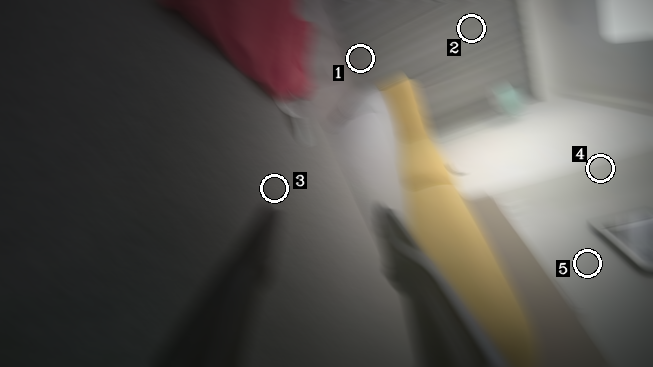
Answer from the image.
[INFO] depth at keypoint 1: 3.3 m
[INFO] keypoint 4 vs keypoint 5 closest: Keypoint 5
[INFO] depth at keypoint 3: 0.2 m
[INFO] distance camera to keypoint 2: 2.9 m
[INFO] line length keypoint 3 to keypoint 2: 3.8 m
